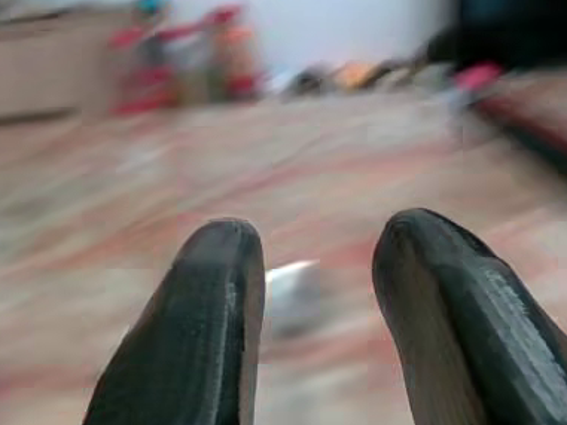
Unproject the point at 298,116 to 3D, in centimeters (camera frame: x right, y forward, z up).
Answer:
(2.3, 90.1, 14.3)

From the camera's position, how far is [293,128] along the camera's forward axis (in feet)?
2.778

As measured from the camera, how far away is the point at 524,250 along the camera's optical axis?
1.352ft

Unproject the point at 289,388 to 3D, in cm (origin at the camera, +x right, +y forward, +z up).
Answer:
(0.3, 29.2, -8.5)

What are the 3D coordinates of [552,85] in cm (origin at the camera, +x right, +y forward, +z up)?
(41.1, 91.8, 19.4)

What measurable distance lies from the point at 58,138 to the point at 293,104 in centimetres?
37.0

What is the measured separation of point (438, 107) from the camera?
0.866m

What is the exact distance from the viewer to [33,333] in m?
0.373

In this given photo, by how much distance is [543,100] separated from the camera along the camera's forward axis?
0.848 m

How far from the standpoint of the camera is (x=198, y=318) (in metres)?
0.068

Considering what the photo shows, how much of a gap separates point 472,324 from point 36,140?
95.0cm

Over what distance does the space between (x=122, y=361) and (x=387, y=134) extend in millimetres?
740

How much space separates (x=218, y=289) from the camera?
73mm

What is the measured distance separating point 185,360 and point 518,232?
1.381 feet

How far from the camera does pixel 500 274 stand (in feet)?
0.243

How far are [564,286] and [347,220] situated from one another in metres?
0.179

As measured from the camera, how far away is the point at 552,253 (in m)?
0.404
